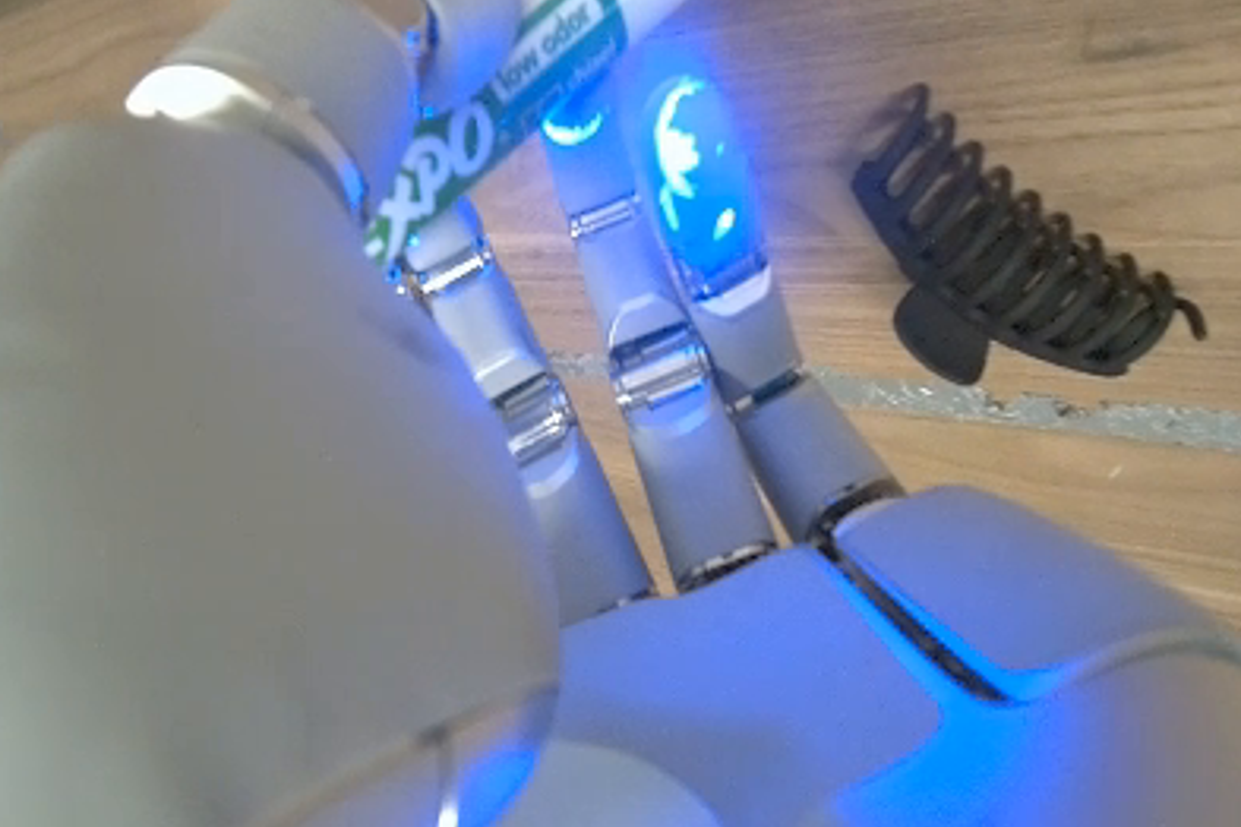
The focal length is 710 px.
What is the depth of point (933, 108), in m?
0.23
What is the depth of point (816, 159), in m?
0.26
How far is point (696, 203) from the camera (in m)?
0.13
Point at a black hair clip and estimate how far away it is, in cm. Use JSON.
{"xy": [1021, 285], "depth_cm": 23.1}
